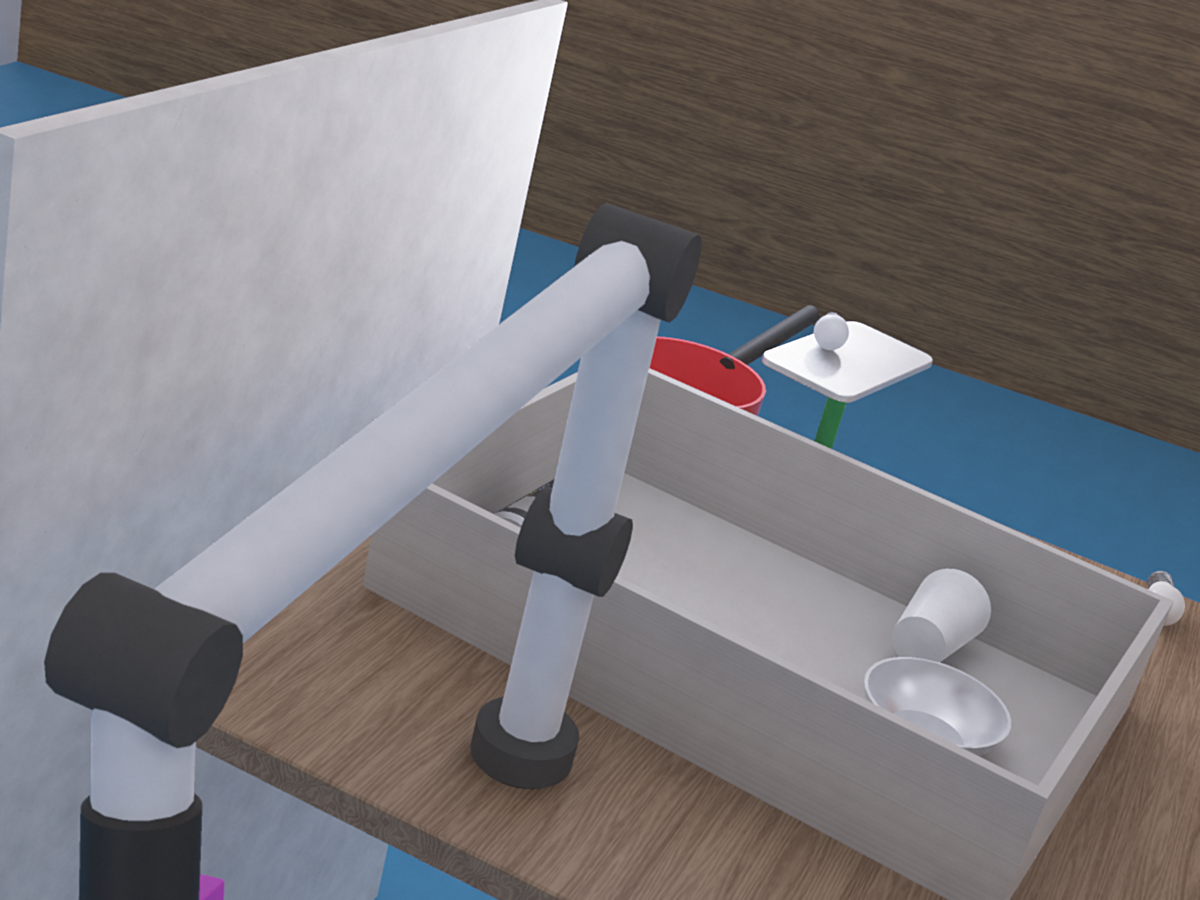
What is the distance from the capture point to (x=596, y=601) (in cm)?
141.6

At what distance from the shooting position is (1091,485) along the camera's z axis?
4.424 metres

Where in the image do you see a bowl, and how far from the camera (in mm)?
[939,701], 1550 mm

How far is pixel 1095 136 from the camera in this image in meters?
4.571

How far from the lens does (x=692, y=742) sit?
1.409 meters

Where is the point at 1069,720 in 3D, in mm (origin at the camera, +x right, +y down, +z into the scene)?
(427, 246, 1596)

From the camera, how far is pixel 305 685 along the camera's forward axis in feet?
4.568

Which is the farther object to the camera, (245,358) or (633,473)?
(633,473)

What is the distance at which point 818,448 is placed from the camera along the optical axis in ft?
5.636

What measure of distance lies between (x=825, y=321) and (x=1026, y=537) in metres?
0.323

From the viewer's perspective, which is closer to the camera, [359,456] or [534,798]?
[359,456]

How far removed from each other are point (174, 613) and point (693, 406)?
1.023 metres

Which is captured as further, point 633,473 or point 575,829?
point 633,473

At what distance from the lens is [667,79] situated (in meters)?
4.878

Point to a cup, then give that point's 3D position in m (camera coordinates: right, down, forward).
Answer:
(942,616), at (0.309, 0.150, 1.587)

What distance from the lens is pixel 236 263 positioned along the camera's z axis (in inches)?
60.29

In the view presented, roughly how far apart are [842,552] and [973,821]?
0.472 m

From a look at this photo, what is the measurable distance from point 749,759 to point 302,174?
2.142 feet

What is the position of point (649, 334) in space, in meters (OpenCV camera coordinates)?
(0.033, -0.078, 1.180)
